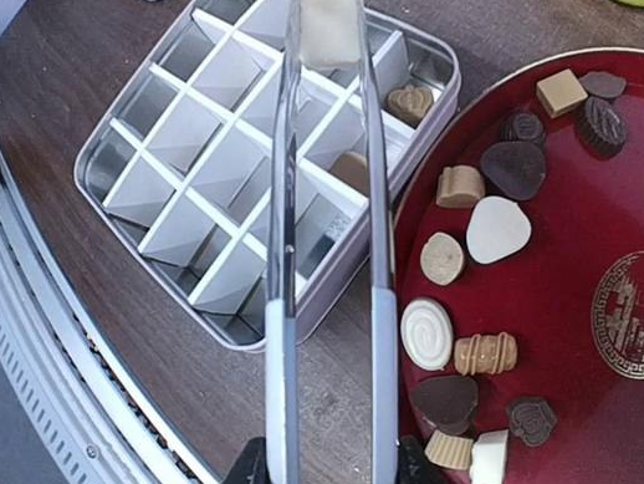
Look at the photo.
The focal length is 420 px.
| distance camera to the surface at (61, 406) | 0.282 m |
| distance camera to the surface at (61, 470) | 0.272 m |
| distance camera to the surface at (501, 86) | 0.204 m |
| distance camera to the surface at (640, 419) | 0.171 m |
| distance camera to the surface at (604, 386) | 0.182 m |
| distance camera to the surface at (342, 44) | 0.111 m |
